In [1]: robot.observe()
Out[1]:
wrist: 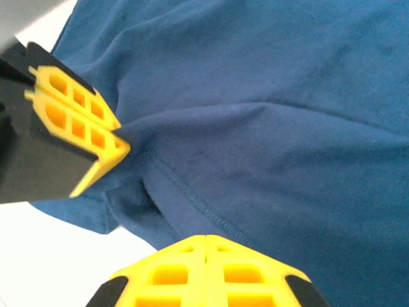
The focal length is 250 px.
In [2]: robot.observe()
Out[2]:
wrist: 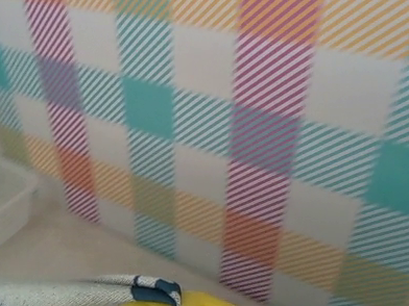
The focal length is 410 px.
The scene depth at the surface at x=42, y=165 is 0.802m.
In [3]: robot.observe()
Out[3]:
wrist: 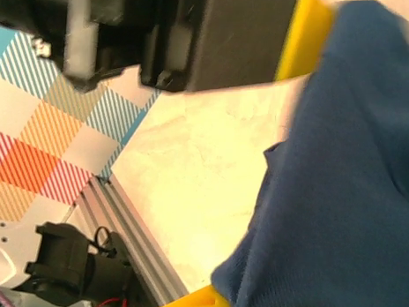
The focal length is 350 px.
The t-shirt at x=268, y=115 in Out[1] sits 0.161m from the camera.
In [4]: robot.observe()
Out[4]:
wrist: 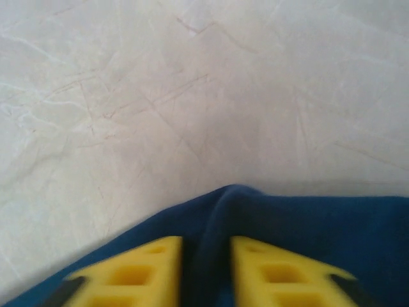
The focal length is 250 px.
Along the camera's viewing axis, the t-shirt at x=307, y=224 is 0.084m out.
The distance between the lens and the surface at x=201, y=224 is 0.089m.
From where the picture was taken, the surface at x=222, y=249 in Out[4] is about 0.087m away.
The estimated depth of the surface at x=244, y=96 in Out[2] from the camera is 0.505m.
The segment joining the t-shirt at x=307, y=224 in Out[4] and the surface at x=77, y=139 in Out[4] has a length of 0.089m.
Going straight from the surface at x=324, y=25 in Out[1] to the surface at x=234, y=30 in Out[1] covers 0.068m.
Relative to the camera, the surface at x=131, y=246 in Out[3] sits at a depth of 0.535m.
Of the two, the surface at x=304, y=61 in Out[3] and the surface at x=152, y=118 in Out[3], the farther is the surface at x=152, y=118 in Out[3].
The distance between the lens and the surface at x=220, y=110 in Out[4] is 0.092m.
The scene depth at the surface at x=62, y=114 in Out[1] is 0.115m.
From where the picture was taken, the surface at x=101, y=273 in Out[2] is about 0.706m away.
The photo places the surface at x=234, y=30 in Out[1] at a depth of 0.205m.
